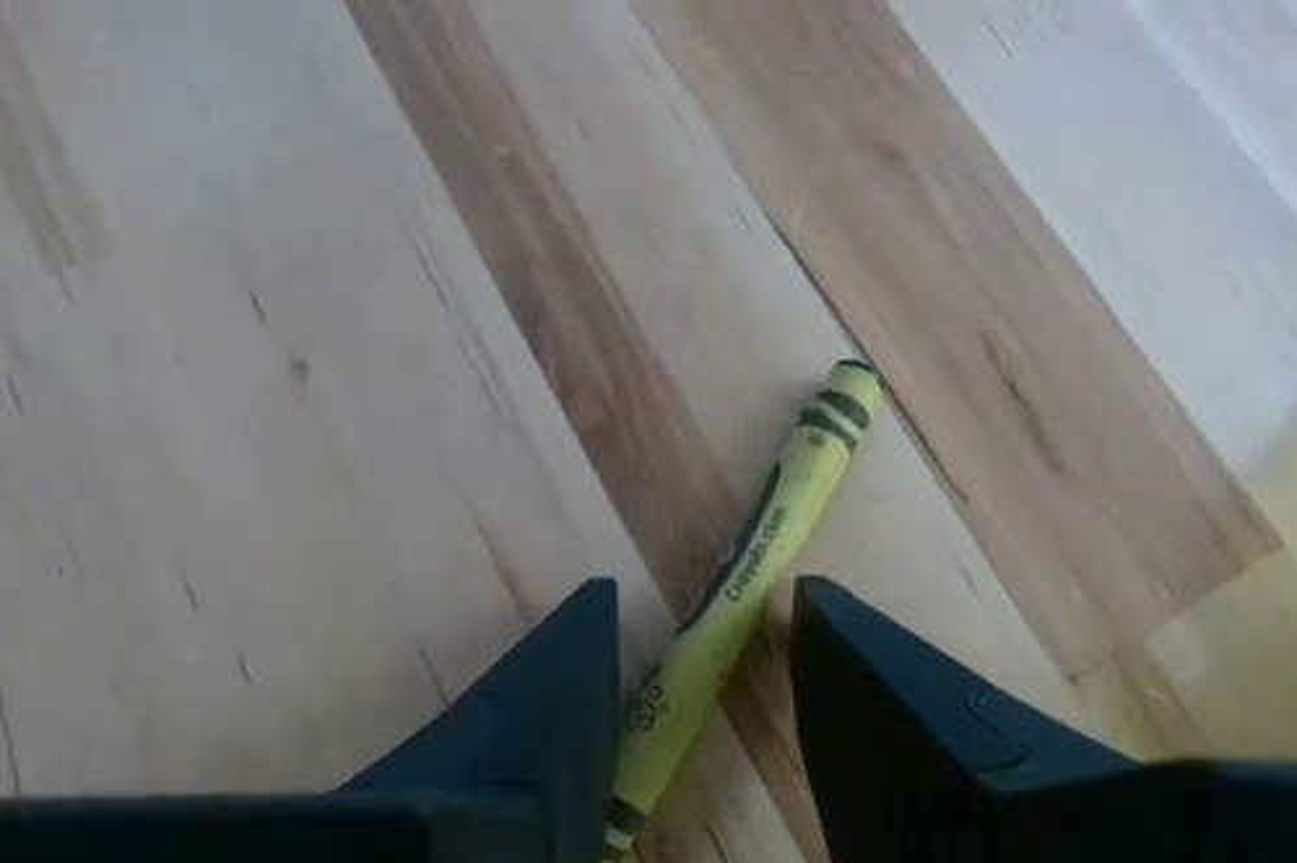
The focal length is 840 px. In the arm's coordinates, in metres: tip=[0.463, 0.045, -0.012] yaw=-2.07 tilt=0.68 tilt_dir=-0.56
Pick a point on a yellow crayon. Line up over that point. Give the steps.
Yellow crayon: pixel (739, 604)
Where the gripper would land: (699, 612)
Gap right in the image ≈ 0.002 m
Gap up in the image ≈ -0.001 m
Image right, in the arm's axes = (cos(yaw), sin(yaw)) = (cos(-2.07), sin(-2.07)) = (-0.479, -0.878)
Image up, in the arm's axes = (-sin(yaw), cos(yaw)) = (0.878, -0.479)
Move = gap right · image right + gap up · image up = 0.002 · (-0.479, -0.878) + (-0.001) · (0.878, -0.479) = (-0.002, -0.001) m
New position = tip + move = (0.463, 0.045) + (-0.002, -0.001) = (0.461, 0.044) m
Distance to move = √((-0.002)² + (-0.001)²) = 0.002 m
Lined up before moving (within 0.02 m)? 0.002 < 0.02, so yes
